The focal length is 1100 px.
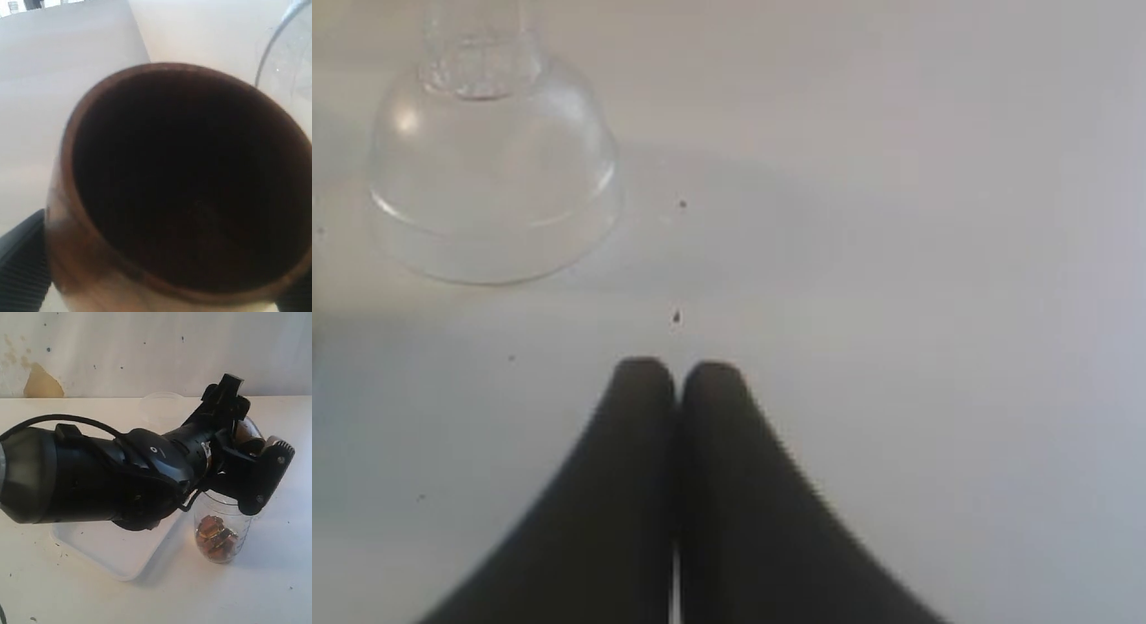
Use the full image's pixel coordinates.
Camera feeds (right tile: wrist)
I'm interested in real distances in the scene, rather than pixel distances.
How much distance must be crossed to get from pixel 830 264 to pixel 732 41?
0.16 meters

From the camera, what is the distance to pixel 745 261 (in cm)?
37.8

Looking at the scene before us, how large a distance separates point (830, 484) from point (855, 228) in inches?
4.49

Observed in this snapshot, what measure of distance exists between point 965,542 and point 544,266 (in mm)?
158

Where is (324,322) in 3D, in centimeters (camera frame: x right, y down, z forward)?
(-12.8, 0.3, 34.6)

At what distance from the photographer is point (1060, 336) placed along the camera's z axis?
1.175 feet

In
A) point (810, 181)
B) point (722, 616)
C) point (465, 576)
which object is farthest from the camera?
point (810, 181)

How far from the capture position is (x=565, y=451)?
0.31 meters

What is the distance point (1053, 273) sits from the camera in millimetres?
381

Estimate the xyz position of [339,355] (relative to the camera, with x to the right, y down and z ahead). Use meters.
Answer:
(-0.119, 0.013, 0.336)

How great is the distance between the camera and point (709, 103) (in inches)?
17.69

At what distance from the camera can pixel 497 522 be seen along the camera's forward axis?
11.65 inches

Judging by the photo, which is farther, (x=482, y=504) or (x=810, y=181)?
(x=810, y=181)

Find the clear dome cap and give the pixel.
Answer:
[493, 158]

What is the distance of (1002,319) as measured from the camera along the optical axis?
36.3 cm

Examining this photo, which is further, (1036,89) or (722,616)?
(1036,89)

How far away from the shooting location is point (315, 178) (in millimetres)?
399

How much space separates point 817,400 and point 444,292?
0.13 m
